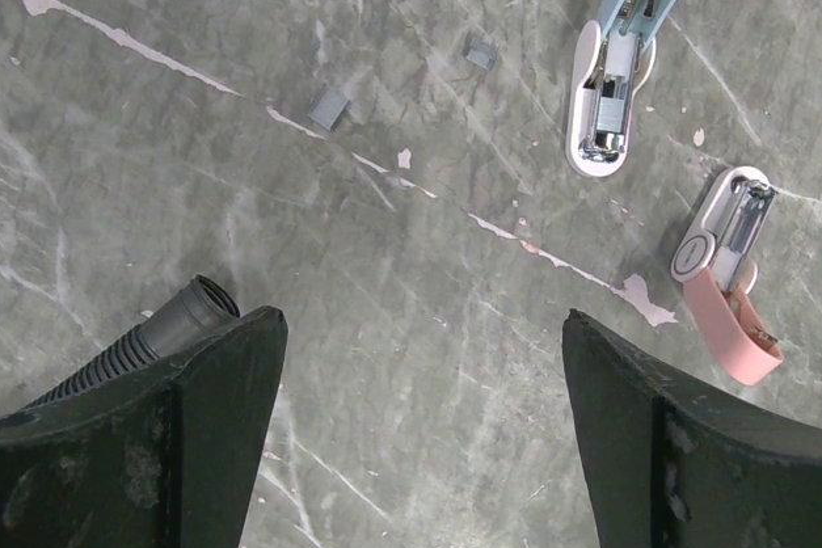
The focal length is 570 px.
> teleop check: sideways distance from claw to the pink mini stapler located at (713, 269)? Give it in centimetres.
I'd say 13 cm to the right.
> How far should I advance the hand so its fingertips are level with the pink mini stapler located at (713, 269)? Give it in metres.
The pink mini stapler located at (713, 269): 0.07 m.
